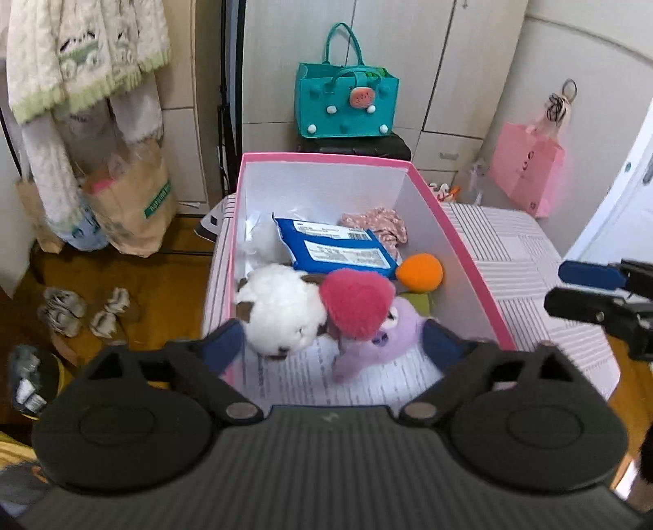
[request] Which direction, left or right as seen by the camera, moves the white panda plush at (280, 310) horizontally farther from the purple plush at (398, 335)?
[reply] left
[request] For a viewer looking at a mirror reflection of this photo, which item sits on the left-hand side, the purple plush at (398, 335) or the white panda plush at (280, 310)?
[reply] the purple plush
